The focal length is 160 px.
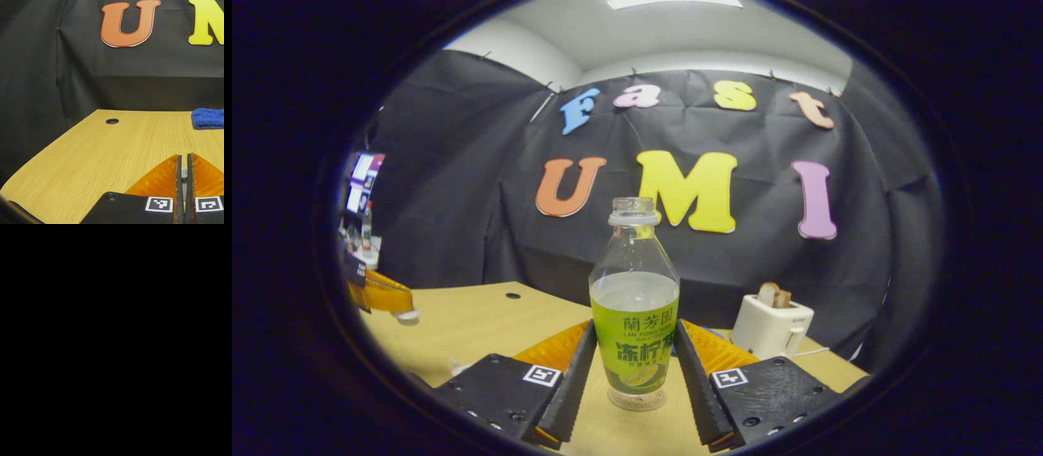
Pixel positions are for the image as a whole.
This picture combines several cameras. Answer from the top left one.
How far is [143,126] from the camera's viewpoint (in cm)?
54.0

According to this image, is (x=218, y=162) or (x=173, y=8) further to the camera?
(x=173, y=8)

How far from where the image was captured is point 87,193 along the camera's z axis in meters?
0.26

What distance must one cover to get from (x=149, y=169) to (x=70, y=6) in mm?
919

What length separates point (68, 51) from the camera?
742mm

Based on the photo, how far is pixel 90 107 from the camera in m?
0.82

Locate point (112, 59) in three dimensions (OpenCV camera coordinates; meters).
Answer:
(-0.014, -0.266, 0.679)

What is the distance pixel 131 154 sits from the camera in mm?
384

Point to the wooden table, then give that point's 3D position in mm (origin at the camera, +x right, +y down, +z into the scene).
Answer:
(105,157), at (-25, 129, 382)

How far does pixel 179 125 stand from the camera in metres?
0.50

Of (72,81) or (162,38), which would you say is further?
(72,81)

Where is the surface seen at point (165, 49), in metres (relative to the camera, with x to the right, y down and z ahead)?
(0.209, -0.303, 0.572)

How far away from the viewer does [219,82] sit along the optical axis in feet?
1.67

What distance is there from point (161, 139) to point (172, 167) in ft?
1.09

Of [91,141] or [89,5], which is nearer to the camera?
[91,141]

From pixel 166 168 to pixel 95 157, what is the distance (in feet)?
0.95

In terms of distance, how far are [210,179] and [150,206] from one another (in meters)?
0.06

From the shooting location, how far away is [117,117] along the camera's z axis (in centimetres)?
65.5
